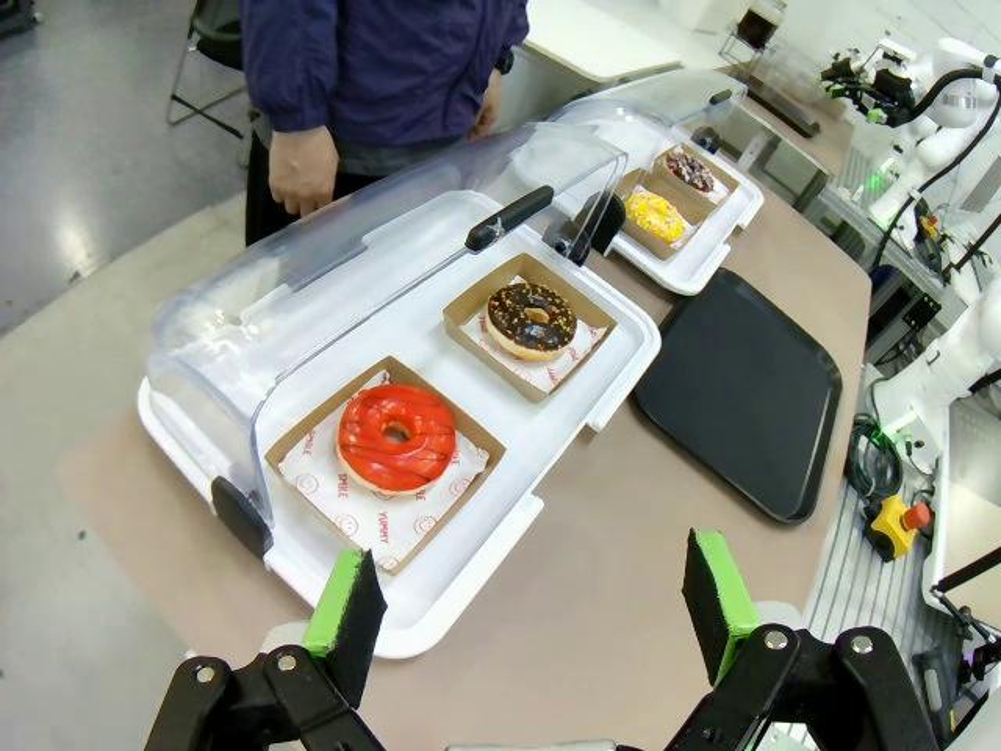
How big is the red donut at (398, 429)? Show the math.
Physical span ≈ 9.1 cm
Edge pixels: (338, 438), (454, 438)
Span in pixels = 454 - 338 = 116 px
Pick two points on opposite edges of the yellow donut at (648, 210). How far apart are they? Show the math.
Physical span ≈ 9.2 cm
Edge pixels: (627, 198), (684, 231)
Span in pixels = √((684 - 627)² + (231 - 198)²) = 66 px
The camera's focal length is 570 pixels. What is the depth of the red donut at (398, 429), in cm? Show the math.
Depth = focal length · physical span / span in pixels = 570 · 9.1 / 116 = 44.7 cm
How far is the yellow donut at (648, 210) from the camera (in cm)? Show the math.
Depth = focal length · physical span / span in pixels = 570 · 9.2 / 66 = 79.5 cm
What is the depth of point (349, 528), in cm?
41.0
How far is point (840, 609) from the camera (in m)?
0.669
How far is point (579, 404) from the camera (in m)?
0.542
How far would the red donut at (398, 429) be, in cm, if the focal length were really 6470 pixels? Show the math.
Depth = focal length · physical span / span in pixels = 6470 · 9.1 / 116 = 507.6 cm
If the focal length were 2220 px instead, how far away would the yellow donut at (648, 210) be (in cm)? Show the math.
Depth = focal length · physical span / span in pixels = 2220 · 9.2 / 66 = 309.5 cm
